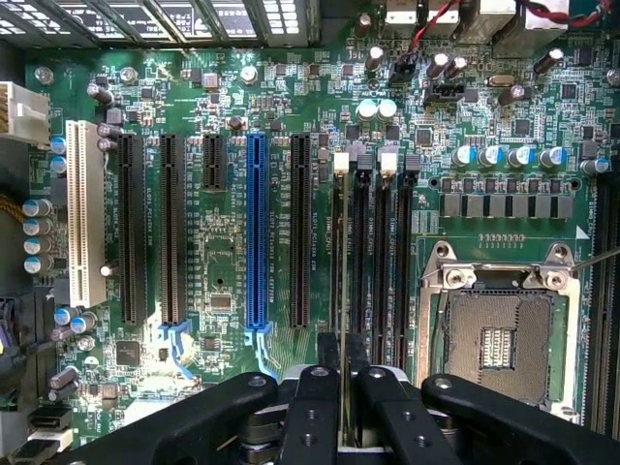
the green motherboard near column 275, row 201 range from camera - 0.182 meters
